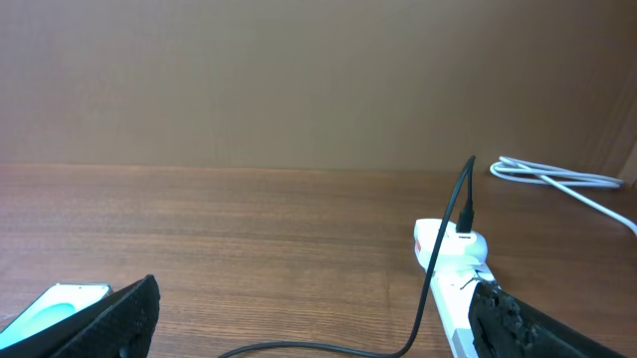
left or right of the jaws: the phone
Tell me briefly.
Confirmed: left.
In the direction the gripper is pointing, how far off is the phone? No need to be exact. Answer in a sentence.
I'd say 0.17 meters.
